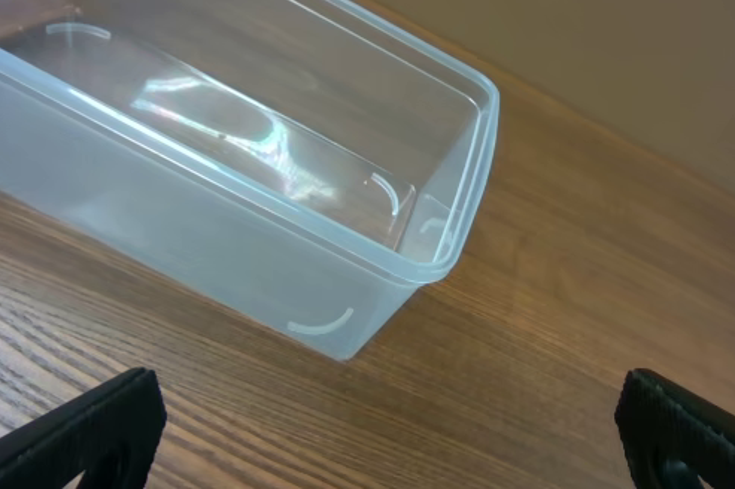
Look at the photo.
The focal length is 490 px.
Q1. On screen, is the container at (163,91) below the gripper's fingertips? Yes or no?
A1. No.

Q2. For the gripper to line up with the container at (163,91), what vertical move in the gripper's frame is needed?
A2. Up 7 millimetres.

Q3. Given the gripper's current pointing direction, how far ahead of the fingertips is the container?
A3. 269 millimetres.

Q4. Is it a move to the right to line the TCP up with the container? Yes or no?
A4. No.

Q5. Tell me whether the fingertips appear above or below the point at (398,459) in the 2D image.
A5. Above.

